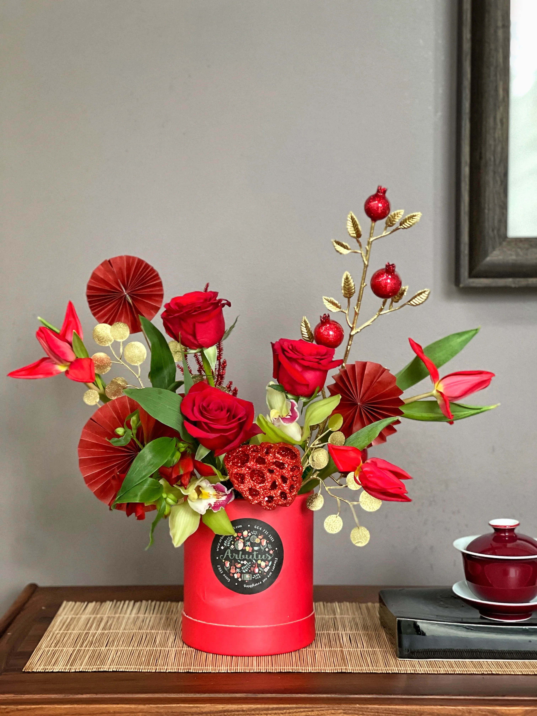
Operator: What is the distance between the camera and the green leaf at (437, 414)?
Robot: around 1001 mm
Operator: depth from camera for the red hatbox container
Robot: around 1003 mm
Operator: Tell me the distance between the camera and the point at (441, 533).
Robot: around 1285 mm
